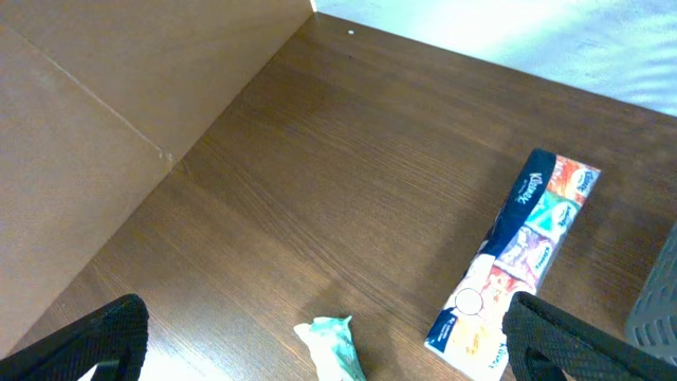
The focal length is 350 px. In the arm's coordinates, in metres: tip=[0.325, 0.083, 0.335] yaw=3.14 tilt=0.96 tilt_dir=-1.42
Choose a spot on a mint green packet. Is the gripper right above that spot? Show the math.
Mint green packet: at (325, 334)
Where the gripper would land: (401, 357)
Offset right in the image ~ -0.079 m
Offset up in the image ~ 0.022 m
Image right, in the arm's axes = (cos(yaw), sin(yaw)) = (cos(3.14), sin(3.14)) = (-1.000, 0.002)
Image up, in the arm's axes = (-sin(yaw), cos(yaw)) = (-0.002, -1.000)
Move = offset right * image right + offset up * image up = -0.079 * (-1.000, 0.002) + 0.022 * (-0.002, -1.000) = (0.079, -0.022) m
Target = tip + move = (0.325, 0.083) + (0.079, -0.022) = (0.404, 0.061) m
Distance to move = sqrt(0.079**2 + (-0.022)**2) = 0.082 m
Lined up (within 0.02 m)? 0.082 >= 0.02, so no
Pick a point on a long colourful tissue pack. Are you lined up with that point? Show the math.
Long colourful tissue pack: at (511, 264)
Where the gripper would land: (401, 357)
Offset right in the image ~ 0.124 m
Offset up in the image ~ 0.086 m
Image right, in the arm's axes = (cos(yaw), sin(yaw)) = (cos(3.14), sin(3.14)) = (-1.000, 0.002)
Image up, in the arm's axes = (-sin(yaw), cos(yaw)) = (-0.002, -1.000)
Move = offset right * image right + offset up * image up = 0.124 * (-1.000, 0.002) + 0.086 * (-0.002, -1.000) = (-0.124, -0.086) m
Target = tip + move = (0.325, 0.083) + (-0.124, -0.086) = (0.201, -0.003) m
Distance to move = sqrt((-0.124)**2 + (-0.086)**2) = 0.151 m
Lined up (within 0.02 m)? 0.151 >= 0.02, so no
